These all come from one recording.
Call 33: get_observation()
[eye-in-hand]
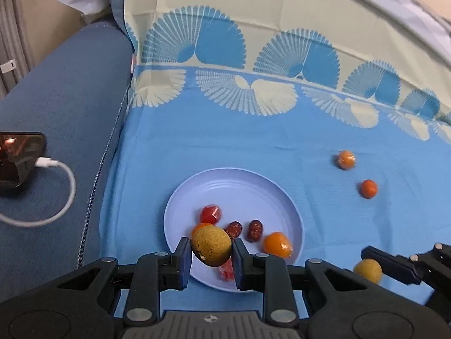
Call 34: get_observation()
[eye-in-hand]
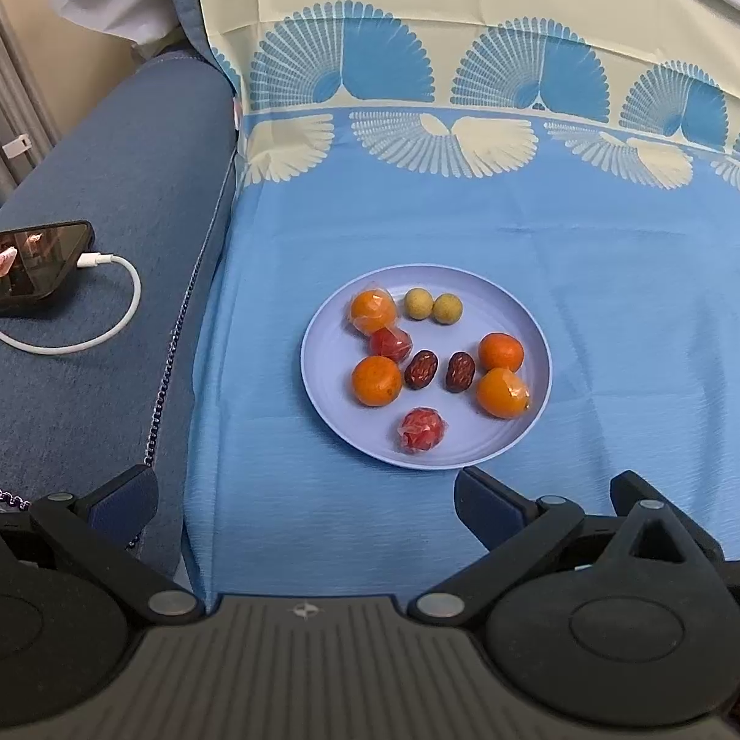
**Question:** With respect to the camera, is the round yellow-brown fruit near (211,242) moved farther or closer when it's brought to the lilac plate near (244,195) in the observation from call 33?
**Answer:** Farther

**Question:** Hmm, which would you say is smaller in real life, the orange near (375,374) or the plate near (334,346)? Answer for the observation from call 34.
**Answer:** The orange

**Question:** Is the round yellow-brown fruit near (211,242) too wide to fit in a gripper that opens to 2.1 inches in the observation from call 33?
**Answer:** No

